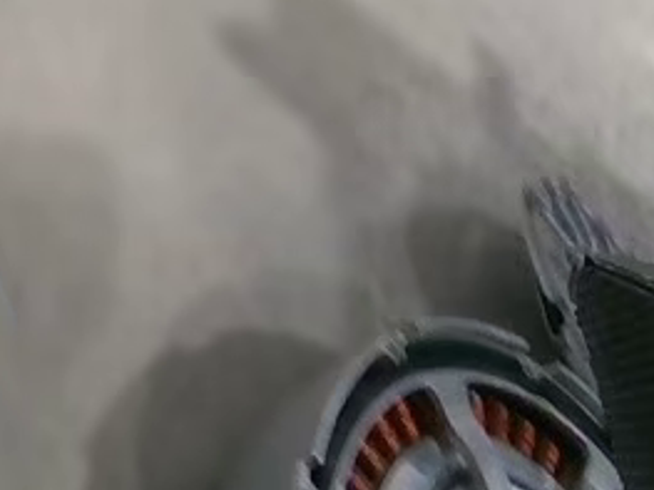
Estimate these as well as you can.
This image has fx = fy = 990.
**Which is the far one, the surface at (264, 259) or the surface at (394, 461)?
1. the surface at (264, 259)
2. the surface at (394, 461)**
1

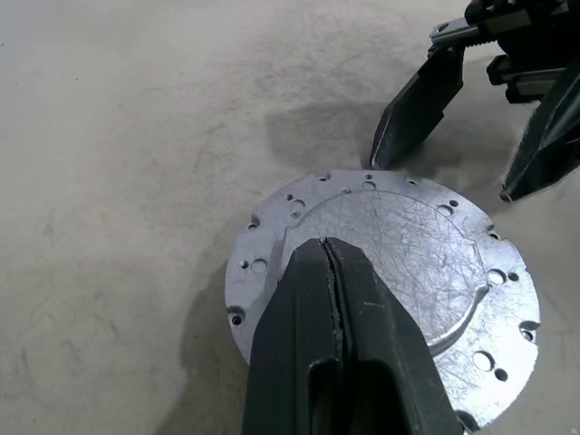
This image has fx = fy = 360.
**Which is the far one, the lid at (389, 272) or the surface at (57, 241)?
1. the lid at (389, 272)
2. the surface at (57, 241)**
2

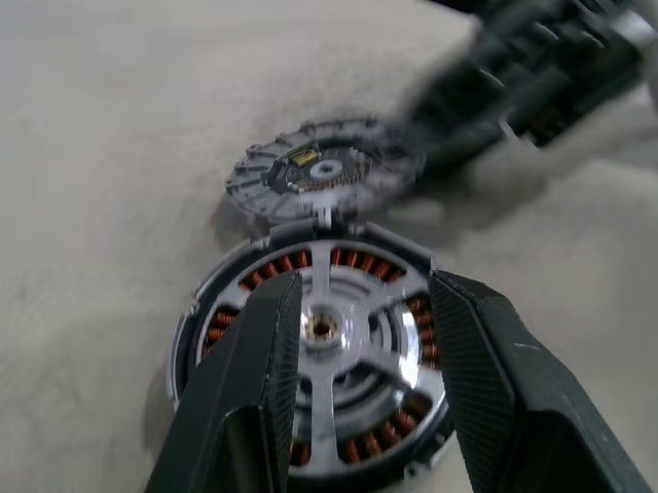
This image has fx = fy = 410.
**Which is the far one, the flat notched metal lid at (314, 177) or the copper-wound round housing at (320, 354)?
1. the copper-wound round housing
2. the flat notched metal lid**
2

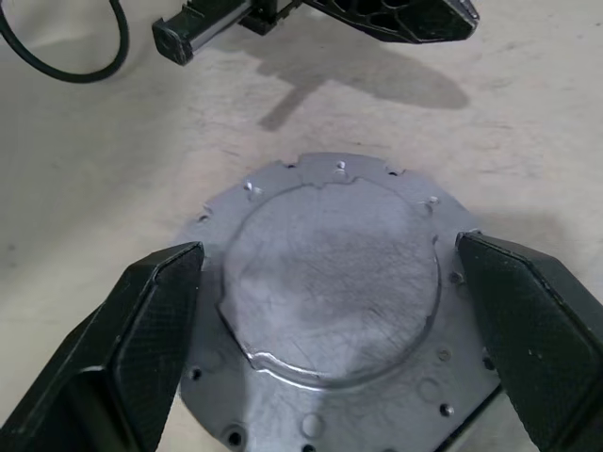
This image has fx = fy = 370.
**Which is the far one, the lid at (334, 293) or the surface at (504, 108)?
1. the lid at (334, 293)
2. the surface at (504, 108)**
2

